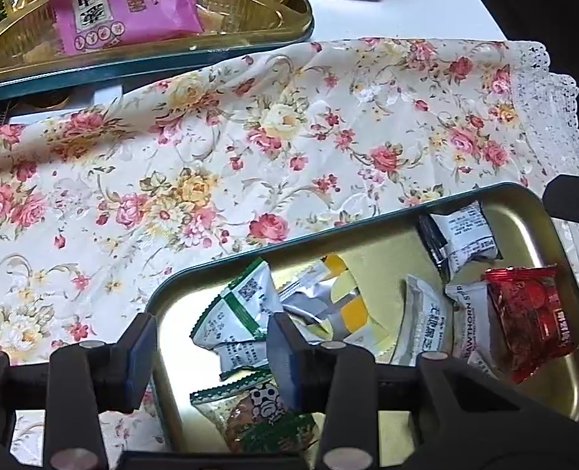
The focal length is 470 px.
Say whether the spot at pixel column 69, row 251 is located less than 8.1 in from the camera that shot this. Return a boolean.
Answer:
false
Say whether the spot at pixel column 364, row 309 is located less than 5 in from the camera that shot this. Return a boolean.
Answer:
false
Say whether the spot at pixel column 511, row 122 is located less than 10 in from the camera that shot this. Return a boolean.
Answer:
false
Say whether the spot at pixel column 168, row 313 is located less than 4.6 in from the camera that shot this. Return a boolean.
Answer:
false
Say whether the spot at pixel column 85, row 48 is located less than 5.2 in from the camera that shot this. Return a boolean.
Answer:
false
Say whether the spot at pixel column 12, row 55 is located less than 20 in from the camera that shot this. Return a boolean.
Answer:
true
